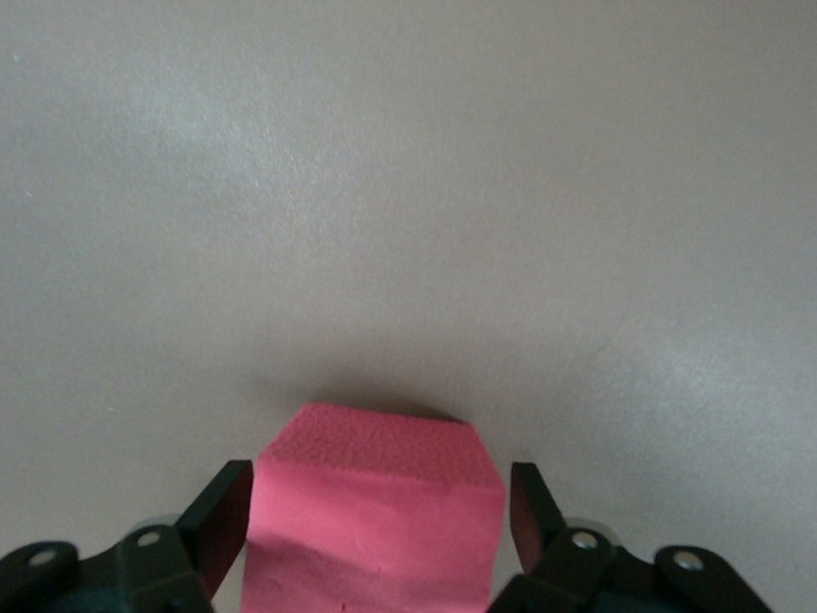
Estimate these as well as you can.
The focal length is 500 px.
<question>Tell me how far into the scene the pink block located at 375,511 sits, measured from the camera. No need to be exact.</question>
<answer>12 centimetres.</answer>
